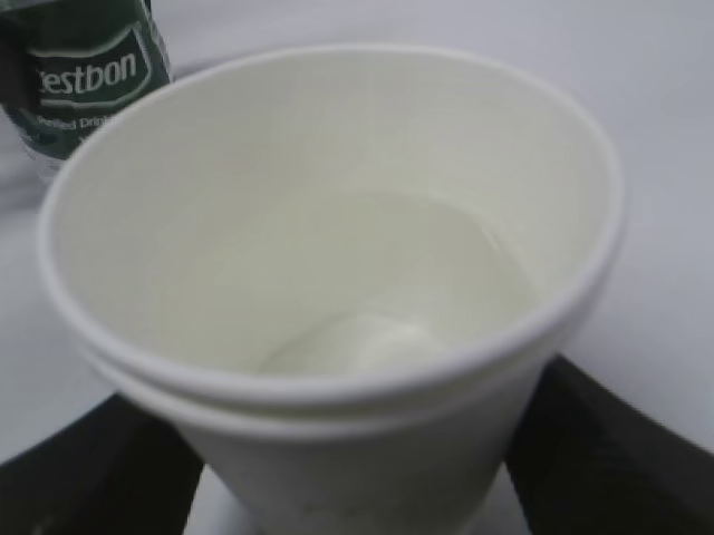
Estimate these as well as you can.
Is the bottle seen at x=80, y=60 positioned to the left or right of the gripper in this frame? left
To have my jaws aim straight at the bottle seen at x=80, y=60, which way in my camera view: up or down? up
Forward distance along the tool axis, fingertips to the bottle seen at x=80, y=60? 3.9 cm
